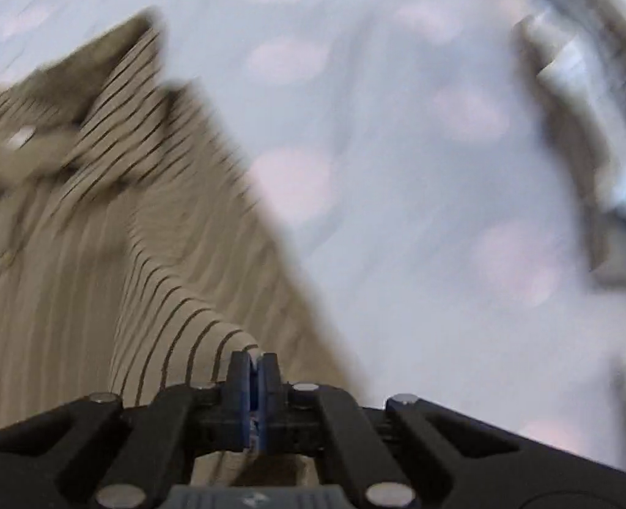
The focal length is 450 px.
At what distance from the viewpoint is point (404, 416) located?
3.34 inches

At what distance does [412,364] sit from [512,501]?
21.9cm

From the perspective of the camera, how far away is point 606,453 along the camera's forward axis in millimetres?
247

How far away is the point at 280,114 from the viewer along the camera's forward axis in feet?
1.19

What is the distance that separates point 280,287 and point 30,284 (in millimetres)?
169

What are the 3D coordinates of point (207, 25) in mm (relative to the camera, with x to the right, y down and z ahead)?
(-102, -234, 423)

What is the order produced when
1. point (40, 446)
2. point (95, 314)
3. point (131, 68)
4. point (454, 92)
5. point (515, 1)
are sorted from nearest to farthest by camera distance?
1. point (40, 446)
2. point (95, 314)
3. point (131, 68)
4. point (454, 92)
5. point (515, 1)

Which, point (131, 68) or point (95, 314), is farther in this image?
point (131, 68)

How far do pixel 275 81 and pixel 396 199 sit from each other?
15.4cm

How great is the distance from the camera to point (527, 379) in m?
0.27

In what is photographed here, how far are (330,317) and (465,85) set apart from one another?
27.0 centimetres

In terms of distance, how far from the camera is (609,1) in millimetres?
262

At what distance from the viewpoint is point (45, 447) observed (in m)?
0.07

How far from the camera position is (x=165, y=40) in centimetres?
40.8

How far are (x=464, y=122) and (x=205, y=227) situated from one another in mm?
241

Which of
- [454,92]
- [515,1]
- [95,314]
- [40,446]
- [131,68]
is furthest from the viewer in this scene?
[515,1]

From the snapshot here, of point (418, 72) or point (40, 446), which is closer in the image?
point (40, 446)

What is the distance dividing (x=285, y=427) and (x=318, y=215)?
0.23 metres

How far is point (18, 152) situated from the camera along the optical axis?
0.31 m

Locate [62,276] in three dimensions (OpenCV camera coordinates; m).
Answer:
(-0.161, 0.014, 0.268)

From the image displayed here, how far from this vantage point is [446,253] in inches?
12.21

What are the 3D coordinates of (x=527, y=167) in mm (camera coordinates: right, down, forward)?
(184, -73, 360)

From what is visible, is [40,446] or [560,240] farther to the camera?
[560,240]
